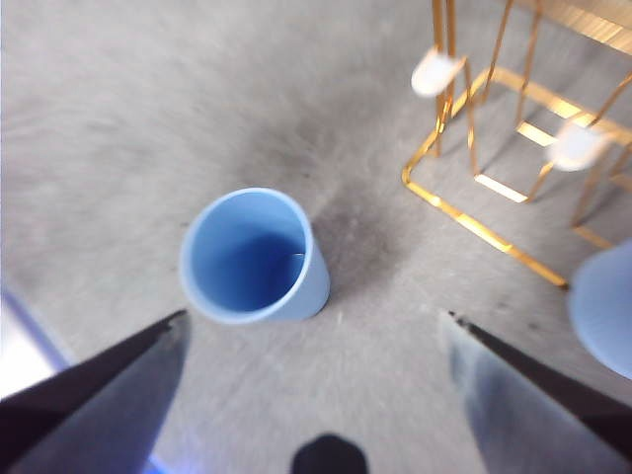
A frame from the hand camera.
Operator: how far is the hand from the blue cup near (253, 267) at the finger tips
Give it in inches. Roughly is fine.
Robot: 9 in
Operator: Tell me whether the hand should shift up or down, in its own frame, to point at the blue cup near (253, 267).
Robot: down
